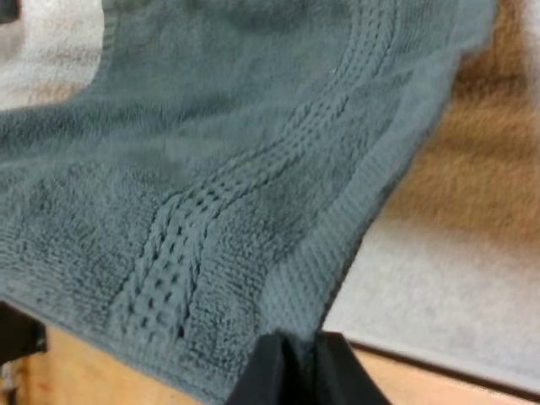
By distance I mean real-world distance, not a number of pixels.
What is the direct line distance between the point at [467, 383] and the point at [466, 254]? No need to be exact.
approximately 0.07 meters
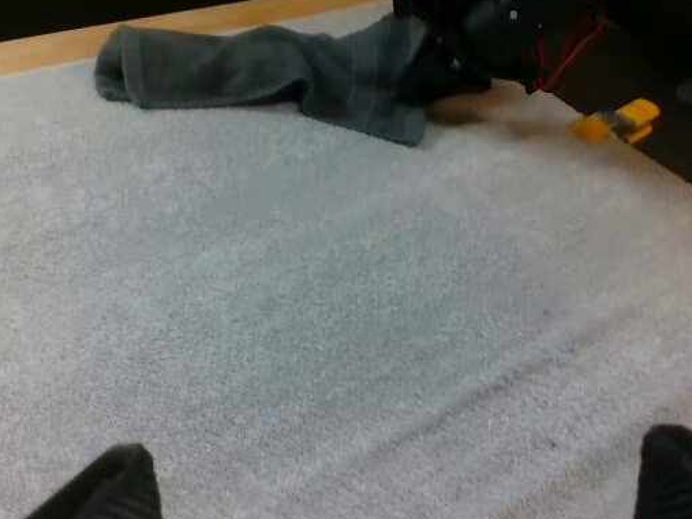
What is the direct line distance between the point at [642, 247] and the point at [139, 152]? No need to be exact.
approximately 0.38 meters
